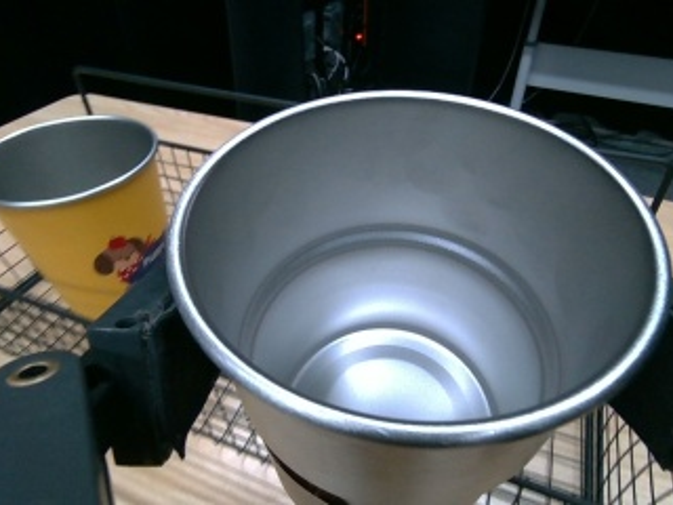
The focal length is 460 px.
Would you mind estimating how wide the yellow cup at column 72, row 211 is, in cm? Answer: 8.3 cm
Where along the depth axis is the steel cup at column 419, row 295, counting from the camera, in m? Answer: 0.125 m
